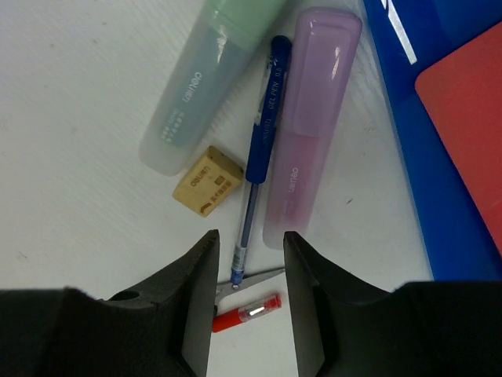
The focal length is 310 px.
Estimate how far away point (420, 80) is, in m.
0.114
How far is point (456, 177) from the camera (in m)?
0.143
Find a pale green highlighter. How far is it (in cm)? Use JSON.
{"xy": [230, 27], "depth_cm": 10.6}
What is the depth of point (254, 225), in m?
0.181
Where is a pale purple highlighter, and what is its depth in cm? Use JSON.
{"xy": [328, 31], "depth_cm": 10.6}
